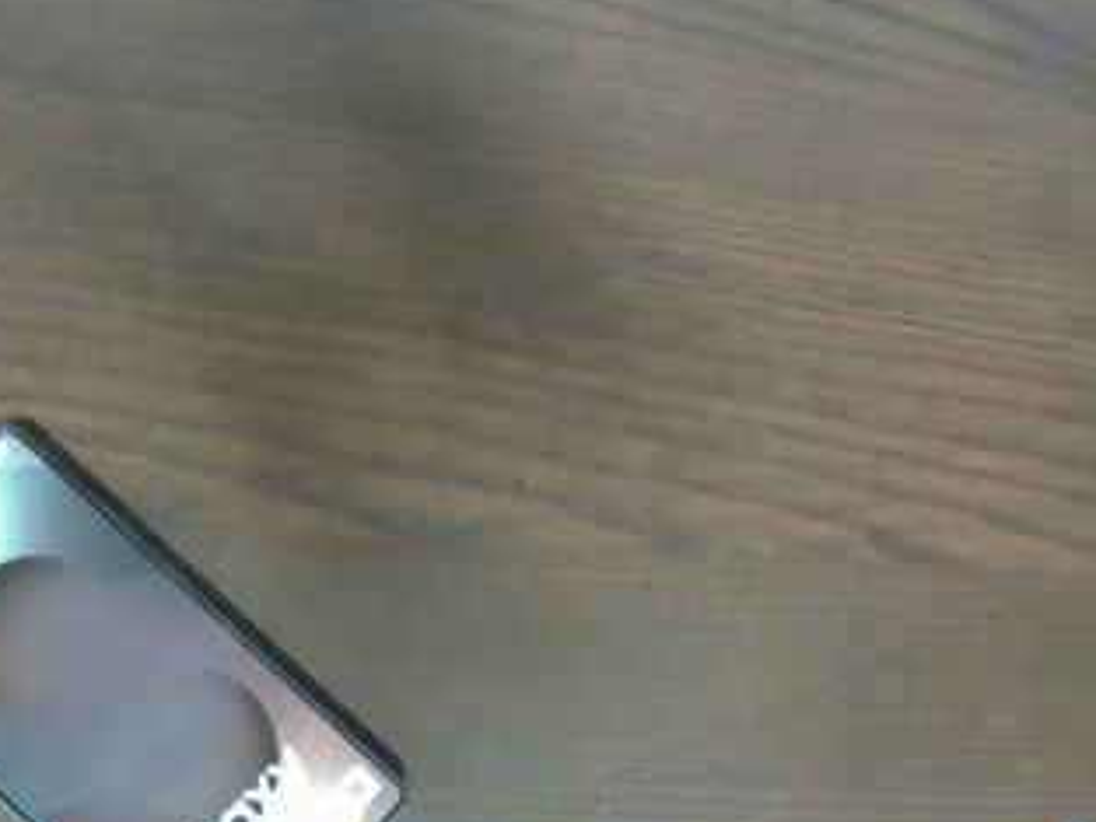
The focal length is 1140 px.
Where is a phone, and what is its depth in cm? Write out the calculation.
Location: (22, 617)
Opposite edges: (14, 810), (216, 592)
Size in pixels = sqrt((216 - 14)^2 + (810 - 592)^2) = 297 px
Physical size: about 8.2 cm
Distance from the camera = focal length * physical size / size in pixels = 1140 * 8.2 / 297 = 31.5 cm
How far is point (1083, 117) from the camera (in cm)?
46.0
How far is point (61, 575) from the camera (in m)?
0.333
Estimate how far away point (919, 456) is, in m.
0.410
